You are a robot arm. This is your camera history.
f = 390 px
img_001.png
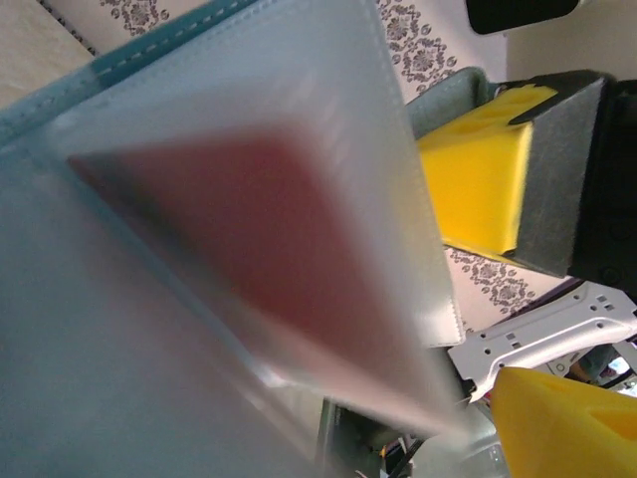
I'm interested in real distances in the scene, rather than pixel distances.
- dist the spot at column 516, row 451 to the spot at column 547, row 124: 0.079 m
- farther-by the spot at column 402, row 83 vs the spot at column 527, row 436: 0.517 m
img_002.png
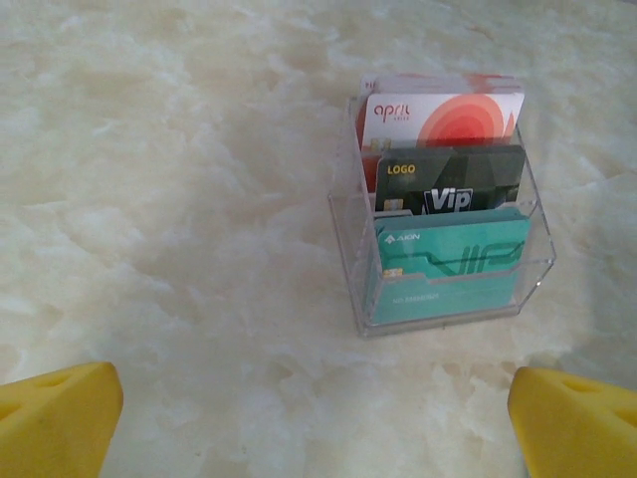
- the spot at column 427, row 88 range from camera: 0.202 m
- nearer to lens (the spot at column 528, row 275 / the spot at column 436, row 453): the spot at column 436, row 453
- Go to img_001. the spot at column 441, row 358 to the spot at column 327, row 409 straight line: 0.144 m
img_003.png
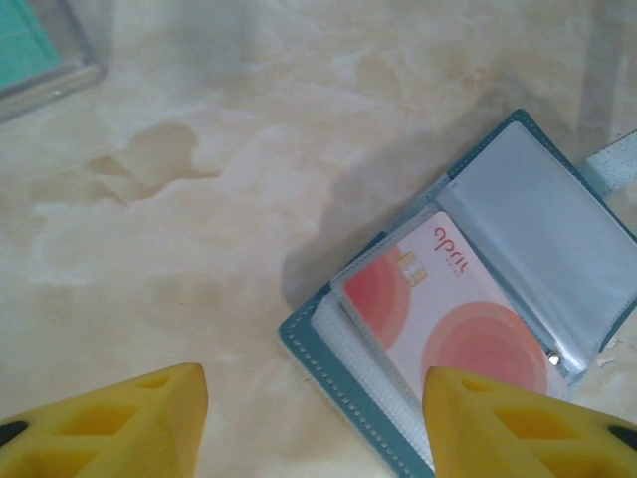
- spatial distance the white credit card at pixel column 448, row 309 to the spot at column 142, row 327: 0.110 m
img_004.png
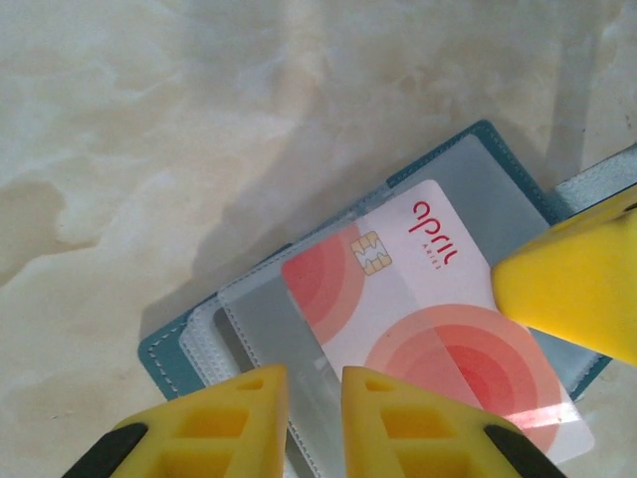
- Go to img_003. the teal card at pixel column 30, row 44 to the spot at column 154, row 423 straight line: 0.130 m
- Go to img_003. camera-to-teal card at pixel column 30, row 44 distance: 0.127 m
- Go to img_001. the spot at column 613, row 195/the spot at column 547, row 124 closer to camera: the spot at column 547, row 124
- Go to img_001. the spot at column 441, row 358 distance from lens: 0.409 m
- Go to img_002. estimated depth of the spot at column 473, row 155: 0.210 m
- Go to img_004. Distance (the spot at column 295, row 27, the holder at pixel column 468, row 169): 0.089 m
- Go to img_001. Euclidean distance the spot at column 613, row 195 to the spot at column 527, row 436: 0.088 m
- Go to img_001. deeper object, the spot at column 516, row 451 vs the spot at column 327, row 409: the spot at column 327, row 409
